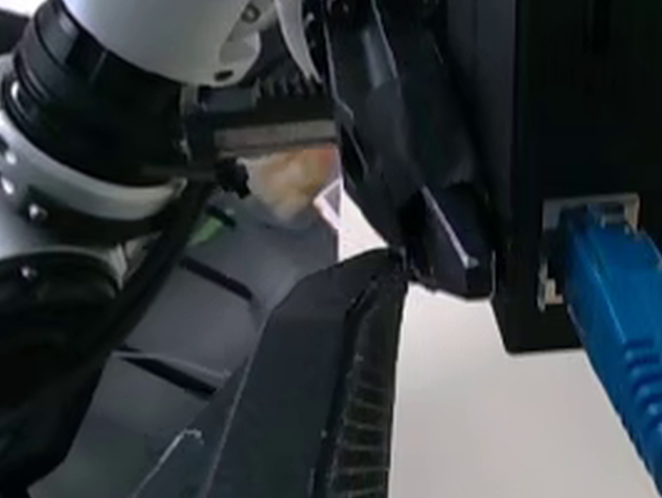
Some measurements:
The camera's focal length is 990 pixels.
Q1. Please determine whether the point at (x=237, y=113) is closer to the camera than the point at (x=506, y=190). Answer yes or no.
A1. No.

Q2. Find the distance between the point at (x=332, y=349) and the camera. Answer in m.
A2. About 0.077 meters.

Q3. Find the depth of the point at (x=377, y=90). Answer in m.
A3. The camera is 0.143 meters from the point at (x=377, y=90).

Q4. What depth does the camera see the point at (x=601, y=227) at (m)?
A4. Approximately 0.114 meters.

Q5. what depth is the point at (x=95, y=300) at
Answer in m.
A5. Roughly 0.315 meters.

Q6. Tell me the distance from the camera to the point at (x=16, y=324). Answer in m.
A6. The depth is 0.308 meters.

